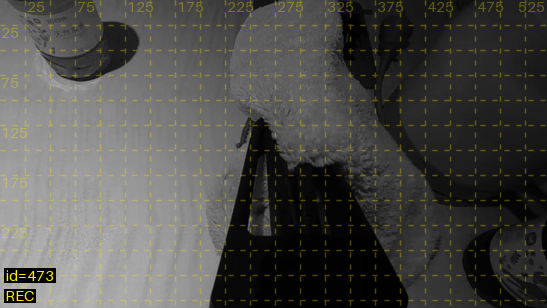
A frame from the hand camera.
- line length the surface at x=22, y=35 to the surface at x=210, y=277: 0.330 m
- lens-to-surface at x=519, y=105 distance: 0.230 m
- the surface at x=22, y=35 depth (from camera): 0.368 m
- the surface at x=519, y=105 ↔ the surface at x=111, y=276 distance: 0.323 m
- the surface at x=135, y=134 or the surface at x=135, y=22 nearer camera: the surface at x=135, y=134
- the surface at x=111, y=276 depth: 0.283 m
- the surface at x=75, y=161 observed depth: 0.318 m
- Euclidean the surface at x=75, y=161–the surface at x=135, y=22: 0.178 m
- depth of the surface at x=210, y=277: 0.294 m
